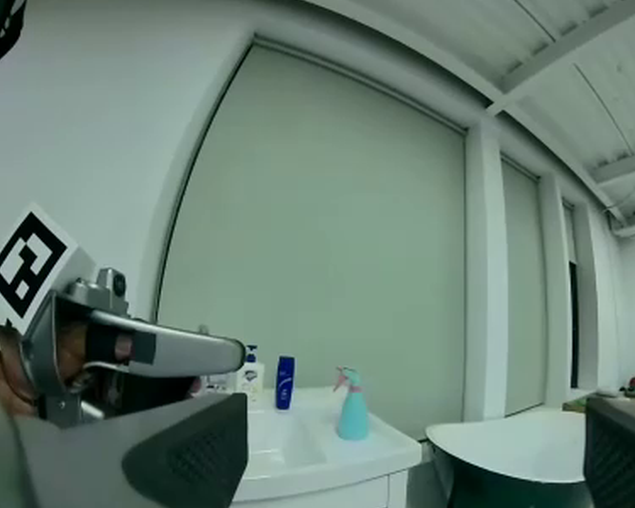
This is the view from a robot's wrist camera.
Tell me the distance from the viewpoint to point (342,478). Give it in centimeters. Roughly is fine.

Depth: 40 cm.

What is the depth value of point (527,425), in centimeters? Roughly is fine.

Its depth is about 93 cm.

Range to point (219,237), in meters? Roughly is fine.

1.09 m, roughly.

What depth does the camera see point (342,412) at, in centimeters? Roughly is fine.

Estimated at 61 cm.

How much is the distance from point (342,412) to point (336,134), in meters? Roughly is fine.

It comes to 1.29 m.

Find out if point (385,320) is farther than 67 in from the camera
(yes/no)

no

